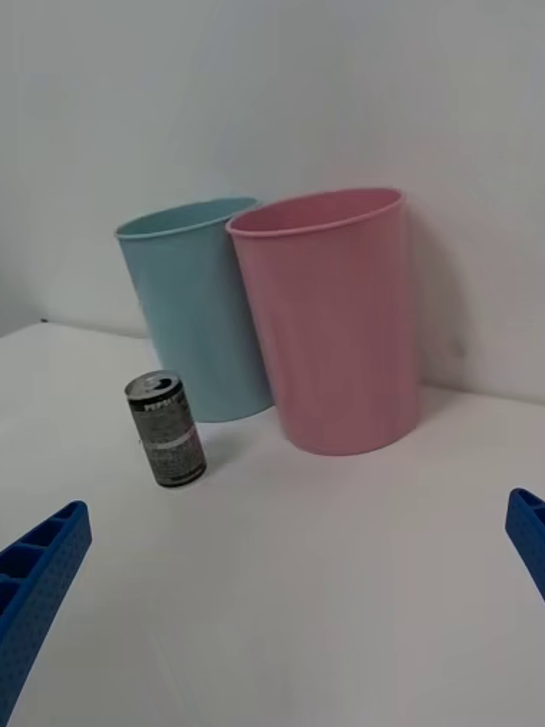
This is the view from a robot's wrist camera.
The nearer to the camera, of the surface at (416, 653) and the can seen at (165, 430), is the surface at (416, 653).
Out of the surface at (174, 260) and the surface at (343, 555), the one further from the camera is the surface at (174, 260).
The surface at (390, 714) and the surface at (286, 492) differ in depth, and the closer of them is the surface at (390, 714).
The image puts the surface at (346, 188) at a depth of 574 mm.
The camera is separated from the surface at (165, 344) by 625 mm.
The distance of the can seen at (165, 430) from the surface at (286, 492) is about 123 mm.
